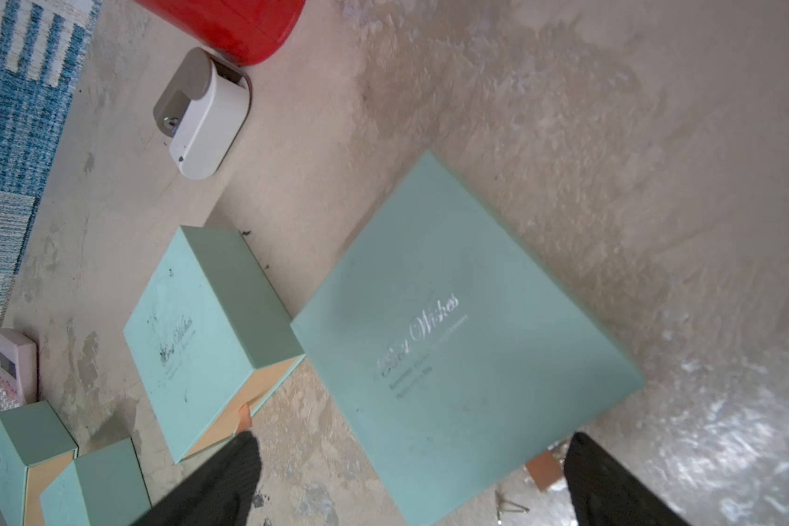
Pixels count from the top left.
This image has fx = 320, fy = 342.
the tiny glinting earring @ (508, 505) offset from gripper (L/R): right: 4.1 cm
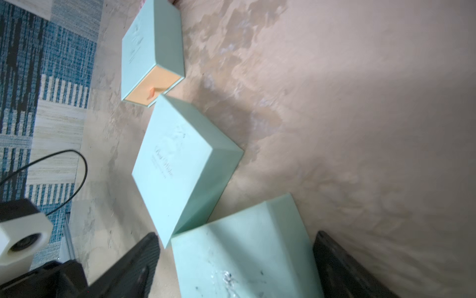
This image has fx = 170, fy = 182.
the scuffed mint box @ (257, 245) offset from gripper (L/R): right: 1.1 cm
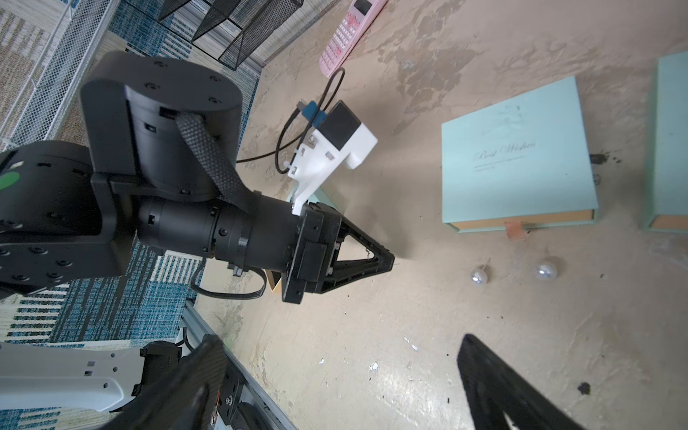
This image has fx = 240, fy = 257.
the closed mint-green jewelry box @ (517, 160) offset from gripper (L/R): right: 13.3 cm
